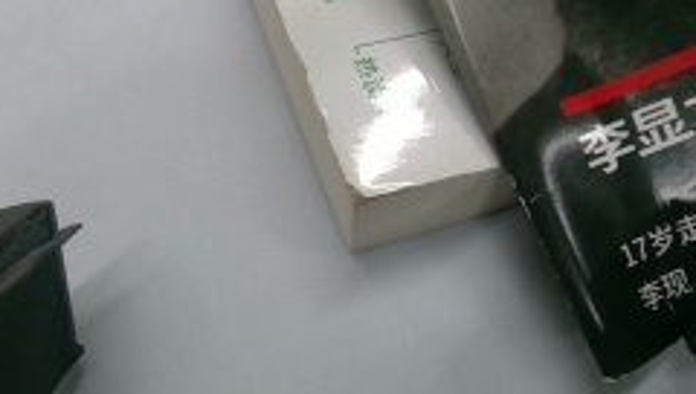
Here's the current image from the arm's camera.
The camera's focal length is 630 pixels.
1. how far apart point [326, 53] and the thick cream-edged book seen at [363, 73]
Close to 0.007m.
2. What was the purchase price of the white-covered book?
The photo cannot show that.
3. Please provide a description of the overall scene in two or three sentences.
A book with a glossy white cover and thick cream-coloured page edges lies on a pale grey surface, cut off by the top of the view. To its right, a black-covered item with white Chinese text and a red stripe partly overlaps it. A dark object with a pointed projection enters from the lower left.
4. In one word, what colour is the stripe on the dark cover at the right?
Red.
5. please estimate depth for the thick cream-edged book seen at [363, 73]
I'd say 0.103m.
